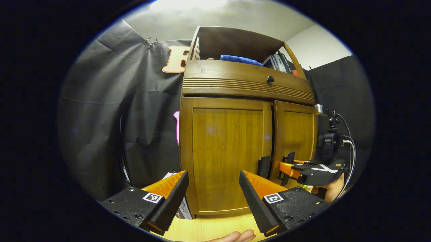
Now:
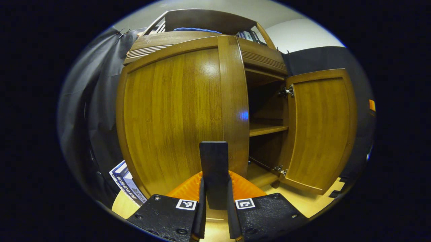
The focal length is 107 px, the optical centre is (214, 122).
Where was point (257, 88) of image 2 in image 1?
hidden
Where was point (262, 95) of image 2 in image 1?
hidden
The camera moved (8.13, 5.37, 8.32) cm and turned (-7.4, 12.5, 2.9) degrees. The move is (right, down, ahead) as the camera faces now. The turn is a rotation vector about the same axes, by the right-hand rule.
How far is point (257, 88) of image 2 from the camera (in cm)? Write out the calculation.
In image 1: hidden, so can't triangulate
Depth: about 50.5 cm
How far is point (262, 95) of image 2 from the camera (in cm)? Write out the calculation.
In image 1: hidden, so can't triangulate
Depth: about 47.9 cm
